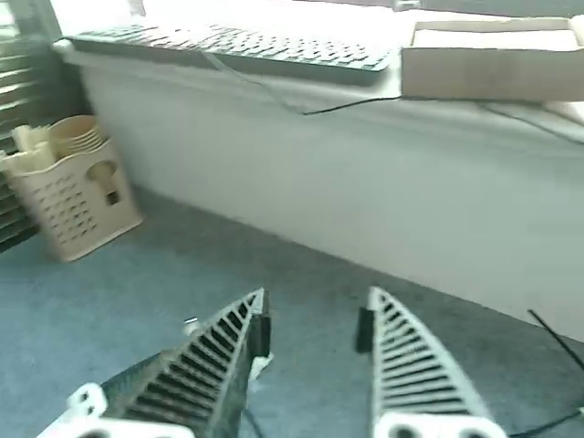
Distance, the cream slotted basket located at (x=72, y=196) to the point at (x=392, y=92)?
~46.9 centimetres
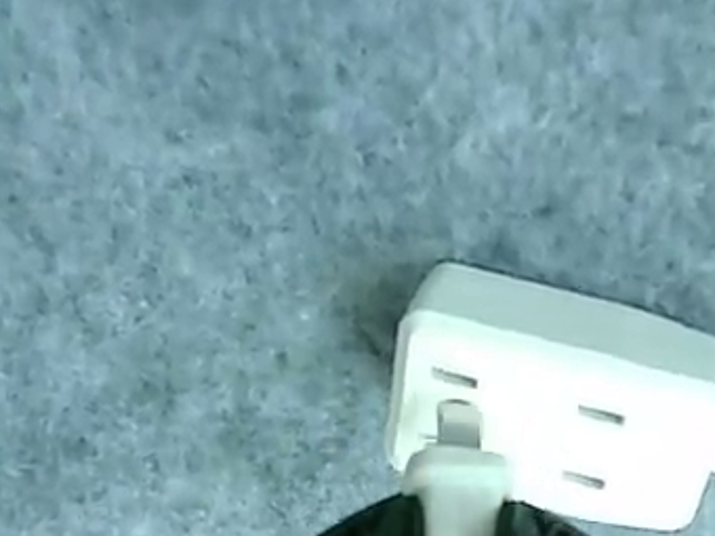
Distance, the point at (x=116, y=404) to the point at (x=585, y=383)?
~8.6 centimetres
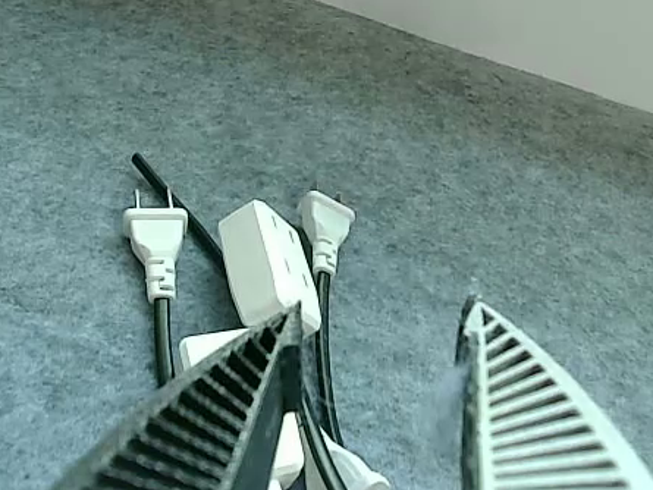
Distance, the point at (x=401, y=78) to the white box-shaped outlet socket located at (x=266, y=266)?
~20.7 centimetres
